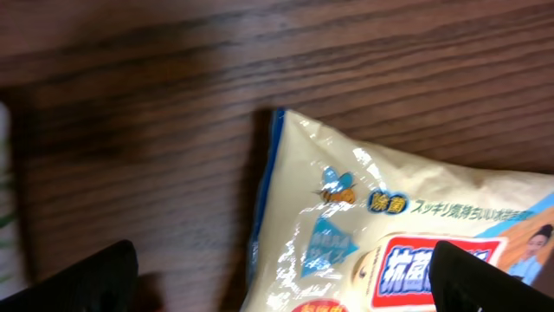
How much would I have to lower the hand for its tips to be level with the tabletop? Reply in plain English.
The tips are 5.1 centimeters up.
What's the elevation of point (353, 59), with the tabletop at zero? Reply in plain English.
Its height is 0.0 centimeters.
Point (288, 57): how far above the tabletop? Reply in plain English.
Its height is 0.0 centimeters.
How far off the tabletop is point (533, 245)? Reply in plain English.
It's 2.9 centimeters up.
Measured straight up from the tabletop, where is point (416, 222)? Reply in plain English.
Its height is 3.1 centimeters.
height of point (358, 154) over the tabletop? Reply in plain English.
It's 2.5 centimeters up.
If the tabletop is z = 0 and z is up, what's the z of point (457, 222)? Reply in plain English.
It's 3.2 centimeters up.
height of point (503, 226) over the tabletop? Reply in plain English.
Its height is 3.2 centimeters.
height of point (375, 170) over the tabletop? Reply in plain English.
Its height is 2.7 centimeters.
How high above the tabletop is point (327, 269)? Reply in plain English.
It's 2.9 centimeters up.
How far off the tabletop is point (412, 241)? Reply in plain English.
Its height is 3.0 centimeters.
